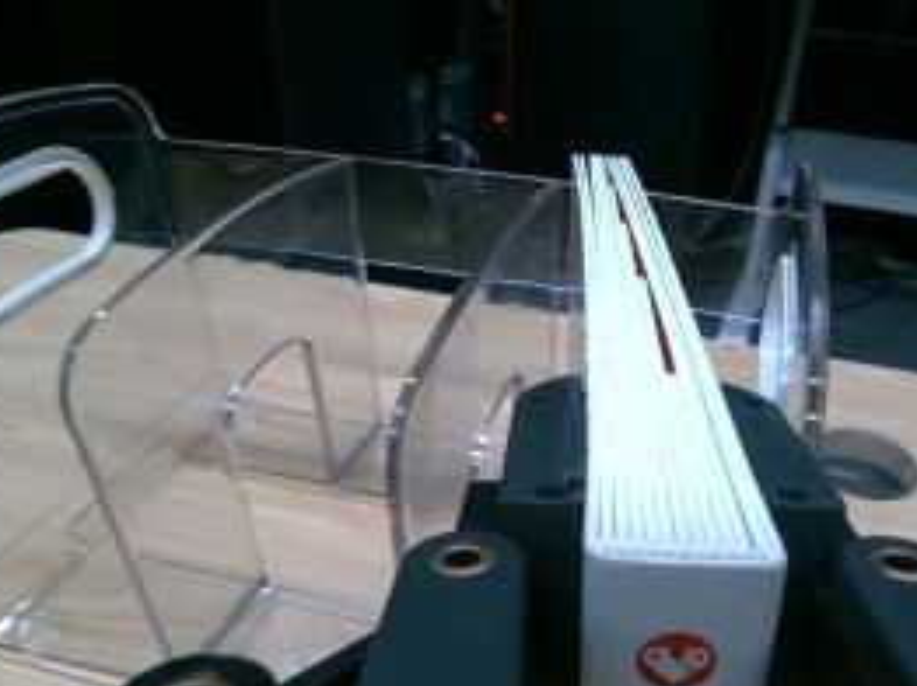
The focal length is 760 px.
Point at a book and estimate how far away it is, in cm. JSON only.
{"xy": [670, 474], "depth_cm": 8.0}
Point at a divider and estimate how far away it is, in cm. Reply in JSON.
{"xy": [474, 376], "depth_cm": 19.9}
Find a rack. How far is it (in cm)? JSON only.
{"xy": [187, 456], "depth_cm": 21.4}
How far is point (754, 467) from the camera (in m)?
0.085
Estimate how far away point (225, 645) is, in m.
0.247
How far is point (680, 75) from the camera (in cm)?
161.5
